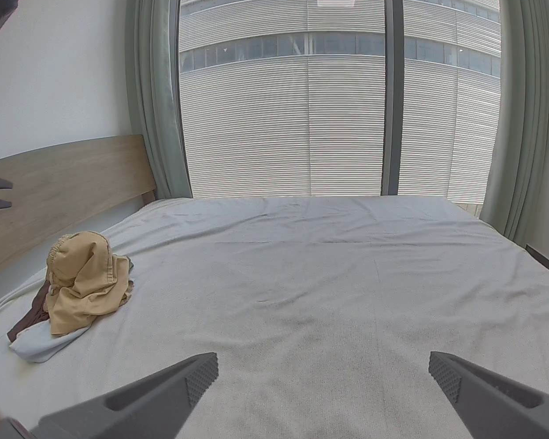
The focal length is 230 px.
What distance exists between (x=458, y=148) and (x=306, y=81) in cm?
107.2

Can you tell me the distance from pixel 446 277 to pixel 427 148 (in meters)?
1.074

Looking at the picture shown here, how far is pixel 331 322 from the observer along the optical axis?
0.406 meters

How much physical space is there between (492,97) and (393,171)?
0.891 metres

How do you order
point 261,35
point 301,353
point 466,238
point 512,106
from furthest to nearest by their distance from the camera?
point 261,35 → point 512,106 → point 466,238 → point 301,353

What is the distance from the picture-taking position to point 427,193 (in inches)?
50.70

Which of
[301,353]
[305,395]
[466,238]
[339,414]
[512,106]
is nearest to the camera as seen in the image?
[339,414]

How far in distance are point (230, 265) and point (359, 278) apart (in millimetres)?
374

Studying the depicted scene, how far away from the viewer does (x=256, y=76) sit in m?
1.397

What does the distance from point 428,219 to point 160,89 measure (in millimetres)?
1702

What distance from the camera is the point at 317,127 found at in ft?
4.660

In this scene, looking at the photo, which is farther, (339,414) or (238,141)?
(238,141)

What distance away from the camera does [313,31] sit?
1.231 m

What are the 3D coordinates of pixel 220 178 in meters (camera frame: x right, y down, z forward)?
(-0.384, -0.288, 1.643)

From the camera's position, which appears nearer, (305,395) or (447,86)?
(305,395)

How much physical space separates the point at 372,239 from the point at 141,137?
1.597 m

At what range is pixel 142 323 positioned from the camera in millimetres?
471

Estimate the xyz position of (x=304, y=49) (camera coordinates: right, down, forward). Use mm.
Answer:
(145, -1093, 1280)

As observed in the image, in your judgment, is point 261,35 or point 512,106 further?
point 261,35

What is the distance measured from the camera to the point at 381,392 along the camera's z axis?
248 millimetres

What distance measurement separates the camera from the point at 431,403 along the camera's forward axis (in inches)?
8.11

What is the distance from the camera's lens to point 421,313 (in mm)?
378

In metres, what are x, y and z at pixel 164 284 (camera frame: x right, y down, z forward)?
(-0.316, 0.175, 0.614)
